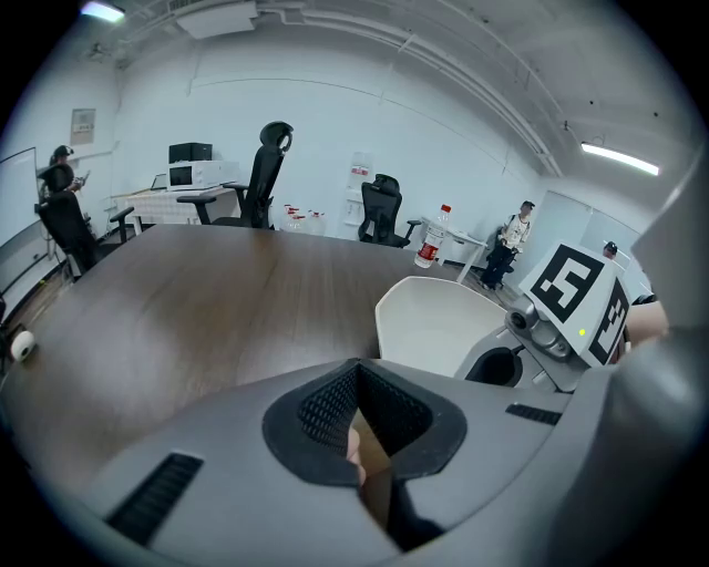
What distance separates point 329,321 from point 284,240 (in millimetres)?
354

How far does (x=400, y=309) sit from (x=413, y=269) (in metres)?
0.300

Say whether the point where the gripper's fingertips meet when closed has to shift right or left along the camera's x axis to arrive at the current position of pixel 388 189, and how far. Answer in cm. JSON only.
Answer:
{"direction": "right", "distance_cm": 28.7}

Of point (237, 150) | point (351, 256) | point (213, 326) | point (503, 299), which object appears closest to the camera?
point (213, 326)

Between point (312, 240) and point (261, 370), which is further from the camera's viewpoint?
point (312, 240)

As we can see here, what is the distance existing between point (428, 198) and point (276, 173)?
215.2cm

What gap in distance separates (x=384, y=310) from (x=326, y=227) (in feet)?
7.218

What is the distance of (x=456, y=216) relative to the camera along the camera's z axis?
8.319 feet

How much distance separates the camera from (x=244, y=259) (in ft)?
1.237

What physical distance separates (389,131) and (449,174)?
1.131 meters

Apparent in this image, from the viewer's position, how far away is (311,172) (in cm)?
190.6

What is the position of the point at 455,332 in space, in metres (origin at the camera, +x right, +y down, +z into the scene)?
(0.203, 0.111, 0.308)

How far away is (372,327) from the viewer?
0.980 ft

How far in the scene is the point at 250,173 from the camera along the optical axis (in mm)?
1761

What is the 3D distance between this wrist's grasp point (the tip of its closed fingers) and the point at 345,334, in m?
0.168

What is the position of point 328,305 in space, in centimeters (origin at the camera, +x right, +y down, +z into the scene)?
(-5.6, 5.1, 32.0)

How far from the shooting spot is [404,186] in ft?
7.157

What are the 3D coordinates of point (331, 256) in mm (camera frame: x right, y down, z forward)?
(-76, -68, 494)

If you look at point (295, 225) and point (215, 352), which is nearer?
point (215, 352)

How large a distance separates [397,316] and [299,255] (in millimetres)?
318

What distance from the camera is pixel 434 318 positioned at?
31.7 centimetres

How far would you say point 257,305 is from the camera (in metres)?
0.275

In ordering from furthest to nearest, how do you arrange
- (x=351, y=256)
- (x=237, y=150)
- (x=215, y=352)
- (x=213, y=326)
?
(x=237, y=150), (x=351, y=256), (x=213, y=326), (x=215, y=352)

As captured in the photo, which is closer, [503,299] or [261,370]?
[261,370]

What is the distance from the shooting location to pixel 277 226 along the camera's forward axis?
2123 mm

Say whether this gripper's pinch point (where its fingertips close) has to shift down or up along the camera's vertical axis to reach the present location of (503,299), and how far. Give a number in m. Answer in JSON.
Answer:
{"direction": "down", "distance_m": 0.333}

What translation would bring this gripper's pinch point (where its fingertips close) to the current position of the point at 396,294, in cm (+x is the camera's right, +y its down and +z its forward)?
(5.5, -2.9, 15.7)
